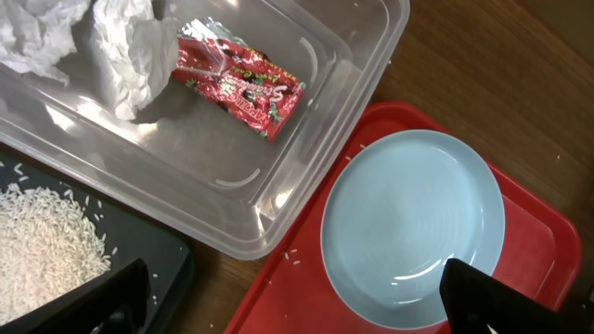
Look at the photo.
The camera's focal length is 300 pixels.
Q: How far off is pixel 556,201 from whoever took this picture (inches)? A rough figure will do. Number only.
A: 13
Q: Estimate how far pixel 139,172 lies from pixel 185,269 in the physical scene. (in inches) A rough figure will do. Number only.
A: 4
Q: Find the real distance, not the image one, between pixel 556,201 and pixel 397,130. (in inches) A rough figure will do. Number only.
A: 8
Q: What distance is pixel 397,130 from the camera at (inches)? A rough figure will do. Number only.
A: 11
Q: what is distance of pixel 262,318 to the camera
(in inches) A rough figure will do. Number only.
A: 11
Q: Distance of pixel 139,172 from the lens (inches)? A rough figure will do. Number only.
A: 10
